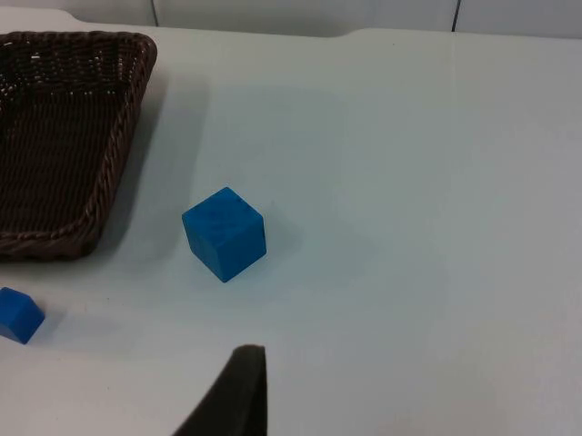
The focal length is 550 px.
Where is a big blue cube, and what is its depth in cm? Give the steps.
Position in the image: (225, 234)
Edge pixels: (202, 201), (250, 264)
Size in pixels = √((250 − 202)² + (264 − 201)²) = 79 px
Physical size ≈ 6.7 cm
Depth = focal length × physical size ÷ size in pixels = 550 × 6.7 ÷ 79 = 46.6 cm
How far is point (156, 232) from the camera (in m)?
0.504
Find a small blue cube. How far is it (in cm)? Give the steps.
Position in the image: (18, 314)
Edge pixels: (22, 292), (22, 343)
Size in pixels = 343 − 292 = 51 px
Physical size ≈ 3.9 cm
Depth = focal length × physical size ÷ size in pixels = 550 × 3.9 ÷ 51 = 42.1 cm
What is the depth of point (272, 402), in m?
0.399
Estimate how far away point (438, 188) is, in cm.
53.3
